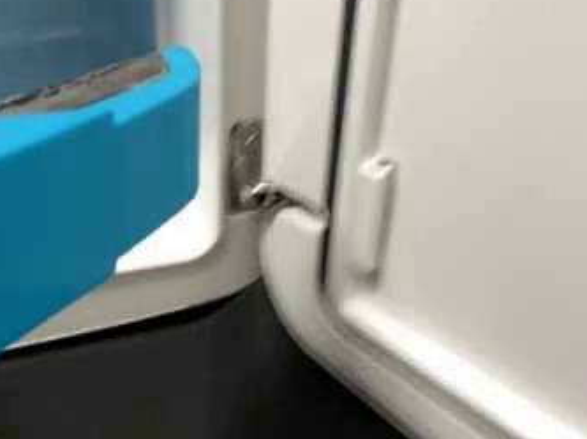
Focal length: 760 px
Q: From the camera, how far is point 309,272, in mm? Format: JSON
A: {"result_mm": 241}
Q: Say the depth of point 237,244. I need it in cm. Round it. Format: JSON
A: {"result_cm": 27}
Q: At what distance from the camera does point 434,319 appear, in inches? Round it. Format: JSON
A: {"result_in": 9}
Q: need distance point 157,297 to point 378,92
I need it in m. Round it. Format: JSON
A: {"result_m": 0.11}
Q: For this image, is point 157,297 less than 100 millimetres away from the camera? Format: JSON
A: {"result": false}
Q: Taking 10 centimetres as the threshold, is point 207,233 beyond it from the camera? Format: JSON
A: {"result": true}
